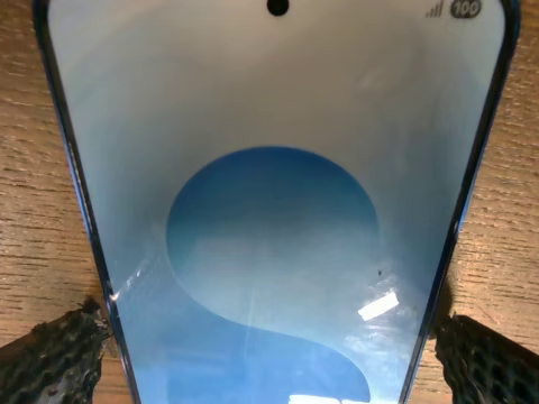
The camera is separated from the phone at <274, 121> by 3 inches.
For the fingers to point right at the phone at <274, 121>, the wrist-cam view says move up.
